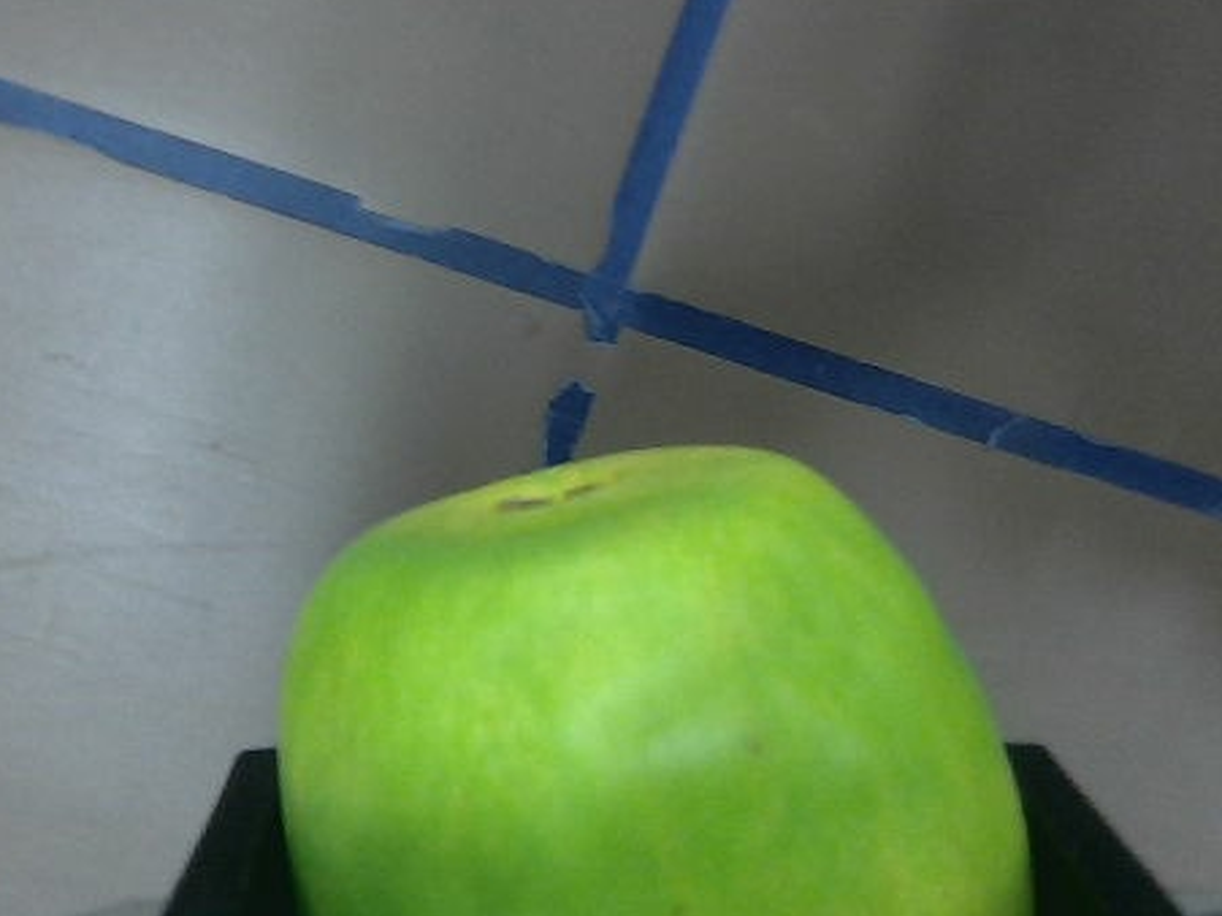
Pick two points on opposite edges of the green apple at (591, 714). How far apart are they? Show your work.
Actual size ≈ 8.2 cm
Edges: (283, 714), (990, 714)
Size in pixels = 990 - 283 = 707 px
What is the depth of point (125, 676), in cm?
31.5
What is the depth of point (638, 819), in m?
0.117
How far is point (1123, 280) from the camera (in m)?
0.301
